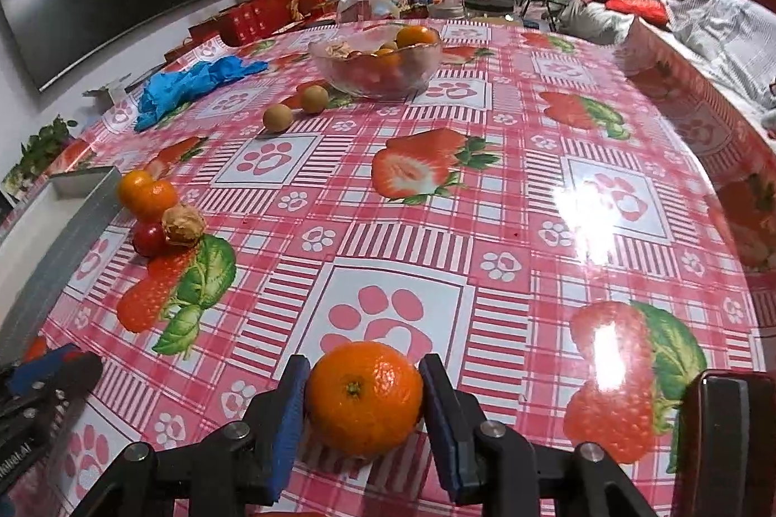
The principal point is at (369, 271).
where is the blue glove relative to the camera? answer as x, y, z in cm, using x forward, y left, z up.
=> (38.0, 24.3, 27.0)
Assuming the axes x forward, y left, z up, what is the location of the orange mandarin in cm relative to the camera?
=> (9.5, -0.1, -3.5)
